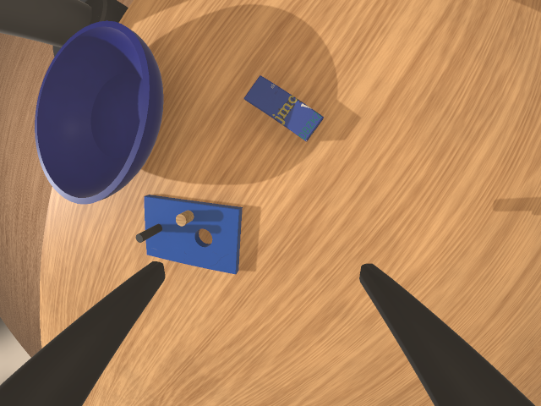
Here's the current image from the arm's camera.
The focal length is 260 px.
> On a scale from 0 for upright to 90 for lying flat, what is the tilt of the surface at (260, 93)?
90°
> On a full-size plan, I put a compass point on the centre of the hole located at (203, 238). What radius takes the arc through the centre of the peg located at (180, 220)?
0.021 meters
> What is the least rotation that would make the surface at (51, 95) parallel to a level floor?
78°
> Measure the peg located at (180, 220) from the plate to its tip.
0.013 meters
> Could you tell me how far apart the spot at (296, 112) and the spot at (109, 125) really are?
0.164 meters
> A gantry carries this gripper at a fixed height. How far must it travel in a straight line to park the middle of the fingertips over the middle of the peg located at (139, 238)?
0.108 meters
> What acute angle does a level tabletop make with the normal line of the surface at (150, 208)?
90°
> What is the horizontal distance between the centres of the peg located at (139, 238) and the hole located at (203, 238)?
0.042 meters
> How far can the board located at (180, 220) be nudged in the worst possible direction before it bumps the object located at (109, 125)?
0.024 meters
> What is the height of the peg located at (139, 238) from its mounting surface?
0.029 meters
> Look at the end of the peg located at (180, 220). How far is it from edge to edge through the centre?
0.009 meters
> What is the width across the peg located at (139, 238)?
0.007 meters
